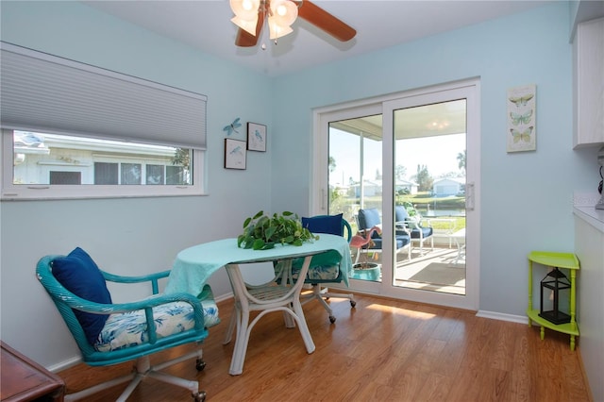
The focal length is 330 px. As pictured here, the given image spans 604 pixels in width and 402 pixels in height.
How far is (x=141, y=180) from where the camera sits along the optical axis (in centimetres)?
289

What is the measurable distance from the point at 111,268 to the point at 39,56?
5.07ft

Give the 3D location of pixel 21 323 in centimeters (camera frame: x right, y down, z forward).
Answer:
(-176, 77, 210)

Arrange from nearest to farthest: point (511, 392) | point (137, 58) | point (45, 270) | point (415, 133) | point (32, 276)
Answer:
point (45, 270)
point (511, 392)
point (32, 276)
point (137, 58)
point (415, 133)

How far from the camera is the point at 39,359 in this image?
2150mm

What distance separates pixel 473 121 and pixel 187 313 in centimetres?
276

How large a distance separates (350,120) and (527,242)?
2078mm

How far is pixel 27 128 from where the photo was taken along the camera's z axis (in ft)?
7.11

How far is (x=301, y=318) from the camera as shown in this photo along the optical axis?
2.29 meters

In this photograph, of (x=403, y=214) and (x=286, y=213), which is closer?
(x=286, y=213)

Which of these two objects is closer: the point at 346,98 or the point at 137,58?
the point at 137,58

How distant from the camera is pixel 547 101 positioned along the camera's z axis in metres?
2.58

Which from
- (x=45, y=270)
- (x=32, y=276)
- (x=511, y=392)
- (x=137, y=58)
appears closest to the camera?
(x=45, y=270)

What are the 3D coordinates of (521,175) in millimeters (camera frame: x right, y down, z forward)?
(1774, -210, 2695)

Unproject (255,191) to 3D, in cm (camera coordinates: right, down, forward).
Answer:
(-55, -12, 395)

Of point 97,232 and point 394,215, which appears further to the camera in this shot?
point 394,215

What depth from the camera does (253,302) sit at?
2.16 meters

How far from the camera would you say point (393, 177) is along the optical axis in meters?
3.42

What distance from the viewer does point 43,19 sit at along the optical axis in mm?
2230

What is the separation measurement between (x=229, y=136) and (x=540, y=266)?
3077 millimetres

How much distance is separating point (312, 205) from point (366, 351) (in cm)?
193

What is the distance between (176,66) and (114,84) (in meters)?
0.65

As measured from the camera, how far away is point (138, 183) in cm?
287
